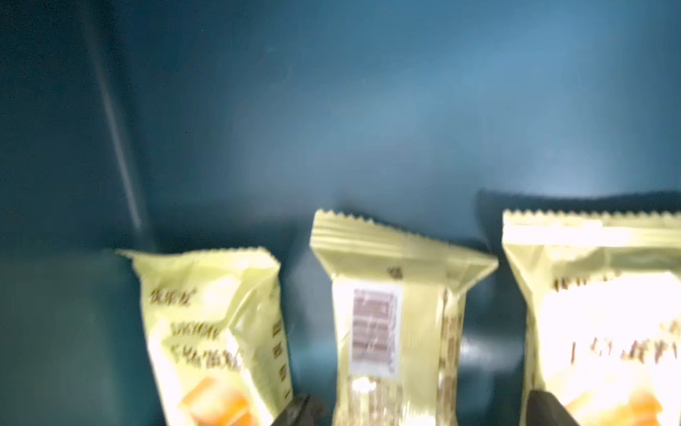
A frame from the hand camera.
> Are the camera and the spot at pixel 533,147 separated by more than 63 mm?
Yes.
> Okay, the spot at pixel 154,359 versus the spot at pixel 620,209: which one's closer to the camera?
spot at pixel 620,209
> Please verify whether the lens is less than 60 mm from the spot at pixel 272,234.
No.
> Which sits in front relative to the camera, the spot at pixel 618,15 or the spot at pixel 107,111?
spot at pixel 618,15
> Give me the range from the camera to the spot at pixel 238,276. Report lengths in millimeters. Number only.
113
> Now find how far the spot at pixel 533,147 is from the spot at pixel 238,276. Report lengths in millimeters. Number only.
95
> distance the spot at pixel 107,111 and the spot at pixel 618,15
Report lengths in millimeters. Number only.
154
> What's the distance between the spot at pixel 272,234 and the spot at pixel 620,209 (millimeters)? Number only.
107
